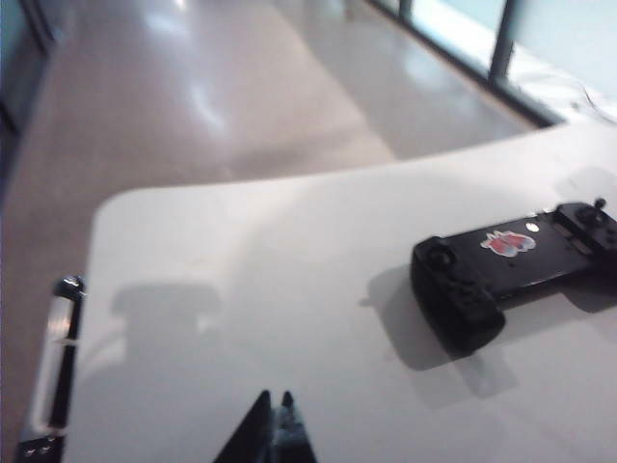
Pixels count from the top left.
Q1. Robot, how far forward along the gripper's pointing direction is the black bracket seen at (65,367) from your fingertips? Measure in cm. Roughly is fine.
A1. about 23 centimeters

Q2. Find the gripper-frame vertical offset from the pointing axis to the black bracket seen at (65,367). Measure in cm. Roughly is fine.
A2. 23 centimeters down

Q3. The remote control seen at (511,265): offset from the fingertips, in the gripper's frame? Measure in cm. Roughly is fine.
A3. 19 centimeters to the right; 14 centimeters down; 28 centimeters forward

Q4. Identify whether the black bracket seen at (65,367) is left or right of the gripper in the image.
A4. left

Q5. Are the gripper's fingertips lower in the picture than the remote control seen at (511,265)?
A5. yes

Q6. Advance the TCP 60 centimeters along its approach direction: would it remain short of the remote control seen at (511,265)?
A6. no

